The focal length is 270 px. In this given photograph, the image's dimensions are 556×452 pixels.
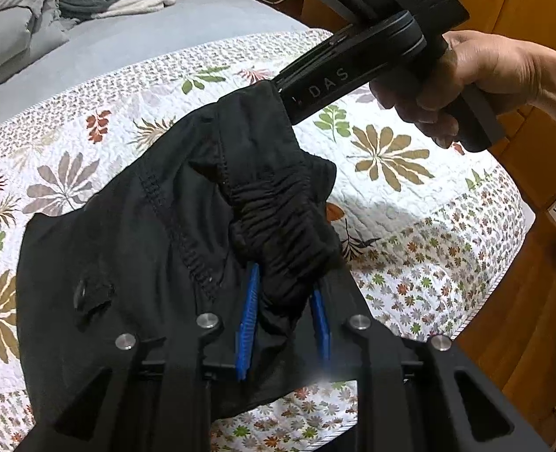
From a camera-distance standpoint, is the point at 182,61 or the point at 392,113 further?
the point at 182,61

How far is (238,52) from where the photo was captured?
21.79 inches

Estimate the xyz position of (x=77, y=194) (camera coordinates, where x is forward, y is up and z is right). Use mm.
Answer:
(311, 39, -291)

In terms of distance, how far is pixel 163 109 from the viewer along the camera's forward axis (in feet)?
1.364

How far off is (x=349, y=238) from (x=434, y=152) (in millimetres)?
253

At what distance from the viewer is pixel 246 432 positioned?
0.627 ft

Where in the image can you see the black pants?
(159, 234)

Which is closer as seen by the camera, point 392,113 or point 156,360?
point 156,360

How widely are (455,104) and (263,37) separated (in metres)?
0.674

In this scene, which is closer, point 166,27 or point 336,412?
point 336,412

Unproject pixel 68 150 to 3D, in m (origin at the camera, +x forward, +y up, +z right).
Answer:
(0.362, 0.126, -0.379)

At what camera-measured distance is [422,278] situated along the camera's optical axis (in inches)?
10.93

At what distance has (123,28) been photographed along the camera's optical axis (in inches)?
27.15

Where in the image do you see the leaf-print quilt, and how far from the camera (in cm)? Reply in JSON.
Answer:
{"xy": [392, 163], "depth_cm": 36.6}

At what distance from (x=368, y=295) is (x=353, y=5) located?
25.3cm

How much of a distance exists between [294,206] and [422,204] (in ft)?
0.951

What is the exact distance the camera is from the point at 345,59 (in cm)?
11.1

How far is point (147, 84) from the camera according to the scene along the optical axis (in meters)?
0.468

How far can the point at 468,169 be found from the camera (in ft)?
1.262
